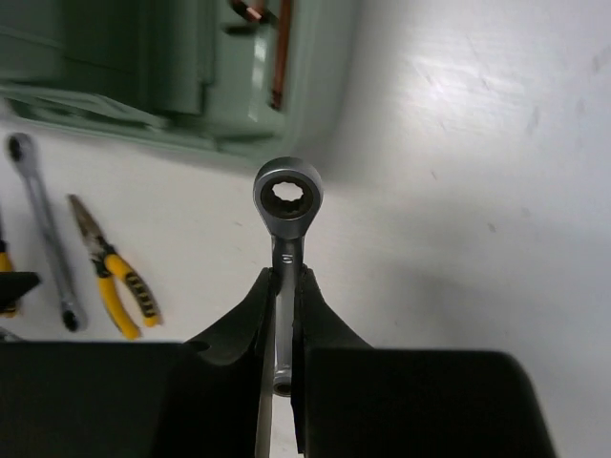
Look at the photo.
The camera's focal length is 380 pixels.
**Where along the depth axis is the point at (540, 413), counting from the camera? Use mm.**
Approximately 31 millimeters.

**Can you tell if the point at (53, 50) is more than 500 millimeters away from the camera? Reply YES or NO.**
NO.

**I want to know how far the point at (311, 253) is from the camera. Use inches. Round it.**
Approximately 12 inches.

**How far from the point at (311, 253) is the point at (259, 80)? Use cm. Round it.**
Approximately 14 centimeters.

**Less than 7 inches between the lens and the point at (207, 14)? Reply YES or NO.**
NO.

